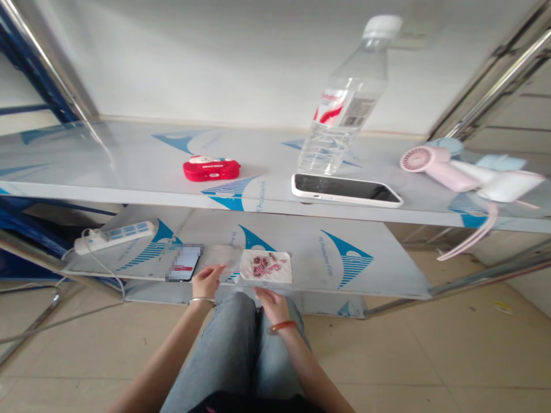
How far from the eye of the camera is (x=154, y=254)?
1.931 ft

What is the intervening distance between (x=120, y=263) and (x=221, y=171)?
0.60 meters

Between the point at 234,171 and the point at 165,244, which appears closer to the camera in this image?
the point at 234,171

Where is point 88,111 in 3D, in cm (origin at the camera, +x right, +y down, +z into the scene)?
(-60.4, -40.9, 53.0)

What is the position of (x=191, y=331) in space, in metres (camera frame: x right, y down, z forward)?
(-0.152, 0.299, 0.311)

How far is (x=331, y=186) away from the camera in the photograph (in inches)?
13.96

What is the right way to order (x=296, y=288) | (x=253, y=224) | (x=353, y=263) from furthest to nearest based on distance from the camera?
(x=253, y=224), (x=353, y=263), (x=296, y=288)

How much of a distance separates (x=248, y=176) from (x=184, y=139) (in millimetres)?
281

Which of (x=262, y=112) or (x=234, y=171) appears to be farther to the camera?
(x=262, y=112)

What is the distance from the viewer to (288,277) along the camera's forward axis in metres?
0.59

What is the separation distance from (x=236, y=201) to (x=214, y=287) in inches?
11.55

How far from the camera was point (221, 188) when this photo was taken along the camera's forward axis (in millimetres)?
261

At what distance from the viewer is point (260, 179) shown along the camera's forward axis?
0.975 feet

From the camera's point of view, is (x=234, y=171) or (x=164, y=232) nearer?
(x=234, y=171)

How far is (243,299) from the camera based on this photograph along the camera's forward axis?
0.52 m

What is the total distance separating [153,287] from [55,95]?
0.99 meters

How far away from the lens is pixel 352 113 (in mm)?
238

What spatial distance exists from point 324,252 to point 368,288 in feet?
0.60

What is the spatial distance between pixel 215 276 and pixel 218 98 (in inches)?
27.54

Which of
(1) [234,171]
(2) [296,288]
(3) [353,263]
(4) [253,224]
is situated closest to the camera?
(1) [234,171]

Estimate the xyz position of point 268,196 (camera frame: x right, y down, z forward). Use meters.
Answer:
(-0.011, -0.019, 0.258)

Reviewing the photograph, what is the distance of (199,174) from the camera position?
261 mm

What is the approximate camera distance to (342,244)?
744 millimetres
